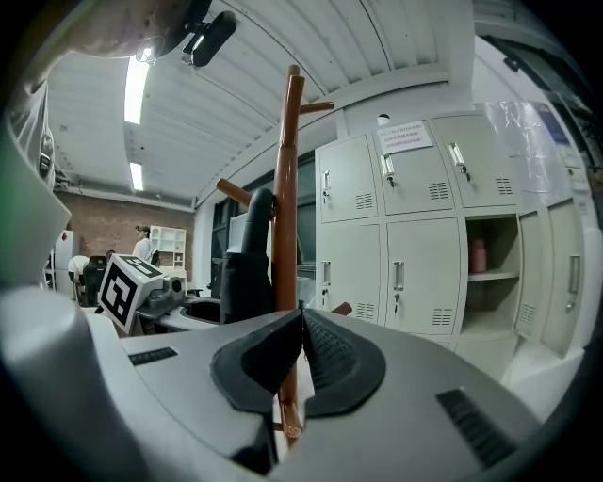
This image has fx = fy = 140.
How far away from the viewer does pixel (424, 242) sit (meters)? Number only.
0.41
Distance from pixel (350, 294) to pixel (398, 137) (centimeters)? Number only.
71
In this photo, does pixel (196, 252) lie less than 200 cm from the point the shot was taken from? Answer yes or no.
No.
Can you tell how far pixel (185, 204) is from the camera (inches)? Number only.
138
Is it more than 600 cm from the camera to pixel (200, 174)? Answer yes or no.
No.
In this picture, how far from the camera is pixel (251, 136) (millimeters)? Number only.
1729
